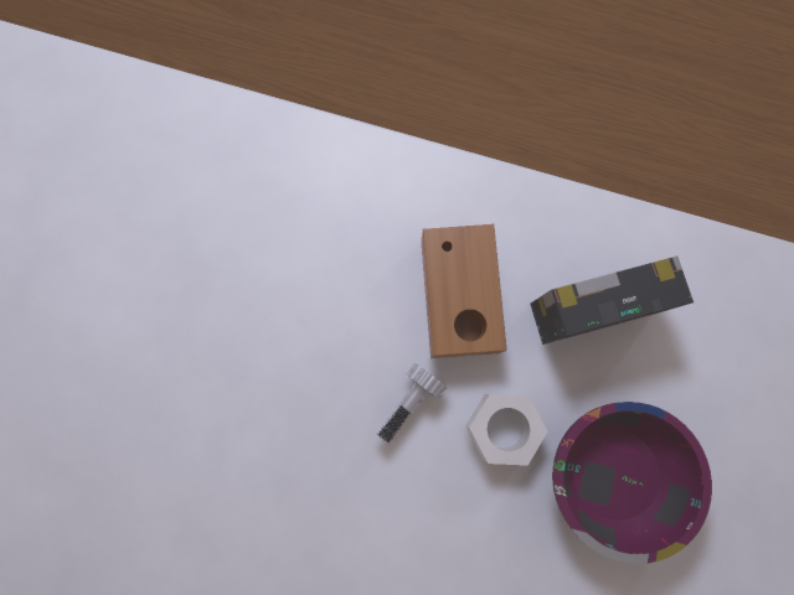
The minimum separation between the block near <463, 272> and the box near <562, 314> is 2.2 centimetres.
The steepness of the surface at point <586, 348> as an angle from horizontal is 0°.
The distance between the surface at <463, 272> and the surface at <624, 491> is 15.9 centimetres.
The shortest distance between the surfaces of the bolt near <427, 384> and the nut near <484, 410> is 2.2 centimetres.
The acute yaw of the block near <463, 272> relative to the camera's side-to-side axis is 86°.
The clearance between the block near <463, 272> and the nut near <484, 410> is 2.4 centimetres.
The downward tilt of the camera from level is 81°.
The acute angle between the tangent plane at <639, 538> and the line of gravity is 28°.
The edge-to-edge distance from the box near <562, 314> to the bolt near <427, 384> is 6.5 centimetres.
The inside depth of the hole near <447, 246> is 1.0 centimetres.
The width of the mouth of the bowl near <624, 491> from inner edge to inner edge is 7.5 centimetres.
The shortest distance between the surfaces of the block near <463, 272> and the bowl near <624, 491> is 5.4 centimetres.
